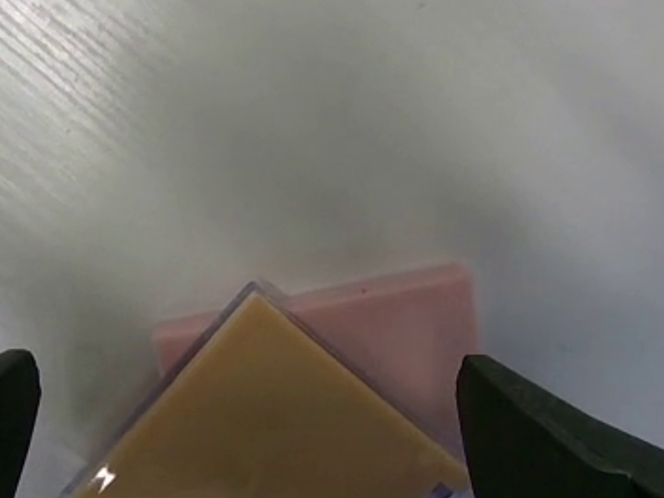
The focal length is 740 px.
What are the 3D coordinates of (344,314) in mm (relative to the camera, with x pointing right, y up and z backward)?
(3, -15, -169)

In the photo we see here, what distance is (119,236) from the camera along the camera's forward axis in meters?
0.161

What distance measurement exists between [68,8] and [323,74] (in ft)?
0.180

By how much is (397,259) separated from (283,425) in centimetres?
4.7

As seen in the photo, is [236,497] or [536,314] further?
[536,314]

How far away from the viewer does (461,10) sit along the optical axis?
16.6 cm

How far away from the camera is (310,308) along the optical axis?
0.552 ft

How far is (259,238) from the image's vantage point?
6.58 inches

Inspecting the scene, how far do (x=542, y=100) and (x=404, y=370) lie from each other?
7.0cm

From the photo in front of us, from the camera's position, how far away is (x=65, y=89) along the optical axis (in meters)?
0.152

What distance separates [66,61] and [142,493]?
0.092 metres

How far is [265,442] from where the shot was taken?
154 mm

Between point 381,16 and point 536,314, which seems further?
point 536,314

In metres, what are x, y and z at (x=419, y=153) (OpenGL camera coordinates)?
(0.020, 0.021, -0.171)

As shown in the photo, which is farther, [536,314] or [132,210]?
[536,314]

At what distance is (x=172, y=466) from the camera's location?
15.1 cm

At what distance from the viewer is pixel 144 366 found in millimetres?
168

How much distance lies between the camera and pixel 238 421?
6.00 inches

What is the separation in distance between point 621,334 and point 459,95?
0.245 feet

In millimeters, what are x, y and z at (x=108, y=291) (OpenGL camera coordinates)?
(-50, -10, -163)

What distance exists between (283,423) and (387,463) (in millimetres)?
25
